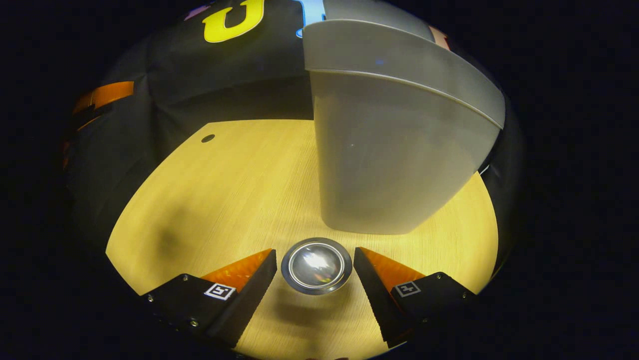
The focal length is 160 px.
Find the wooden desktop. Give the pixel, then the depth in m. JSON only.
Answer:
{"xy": [225, 189], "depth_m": 0.288}

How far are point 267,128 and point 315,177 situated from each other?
0.27 metres

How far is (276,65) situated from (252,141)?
0.29m

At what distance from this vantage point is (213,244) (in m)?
0.21

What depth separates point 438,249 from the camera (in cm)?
19.5

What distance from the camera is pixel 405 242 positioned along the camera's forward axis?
0.698 feet

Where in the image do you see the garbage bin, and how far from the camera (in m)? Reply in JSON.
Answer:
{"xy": [394, 160], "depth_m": 0.111}

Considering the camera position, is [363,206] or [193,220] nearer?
[363,206]

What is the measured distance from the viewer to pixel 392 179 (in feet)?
0.42

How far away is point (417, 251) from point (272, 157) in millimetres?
361

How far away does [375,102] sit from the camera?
0.253ft

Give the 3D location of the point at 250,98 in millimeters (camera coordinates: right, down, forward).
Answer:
(-227, -335, 445)

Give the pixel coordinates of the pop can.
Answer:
(315, 265)

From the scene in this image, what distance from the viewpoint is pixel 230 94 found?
0.42 meters

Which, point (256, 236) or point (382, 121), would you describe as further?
point (256, 236)

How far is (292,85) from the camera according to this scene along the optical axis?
15.96 inches

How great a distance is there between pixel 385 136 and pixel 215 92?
63.7 cm

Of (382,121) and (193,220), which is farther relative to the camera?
(193,220)

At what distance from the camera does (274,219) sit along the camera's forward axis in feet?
0.81

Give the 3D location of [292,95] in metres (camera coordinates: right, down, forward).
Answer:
(-0.075, -0.320, 0.435)
